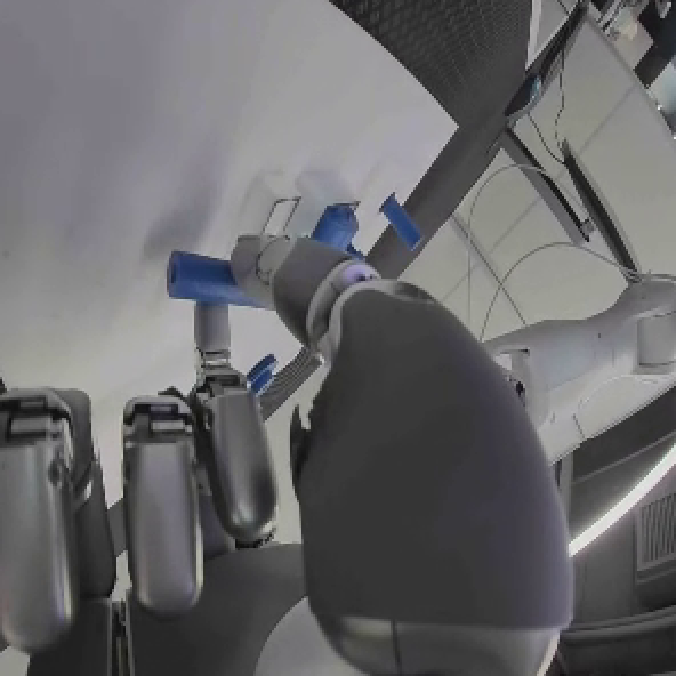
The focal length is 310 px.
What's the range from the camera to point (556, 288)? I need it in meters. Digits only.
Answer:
1.467
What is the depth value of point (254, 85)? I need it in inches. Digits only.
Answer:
3.4
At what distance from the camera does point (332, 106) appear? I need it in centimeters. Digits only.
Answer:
12.5
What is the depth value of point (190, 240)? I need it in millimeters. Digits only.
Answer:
113
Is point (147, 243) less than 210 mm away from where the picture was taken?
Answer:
yep
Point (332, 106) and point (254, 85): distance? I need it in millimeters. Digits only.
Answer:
50
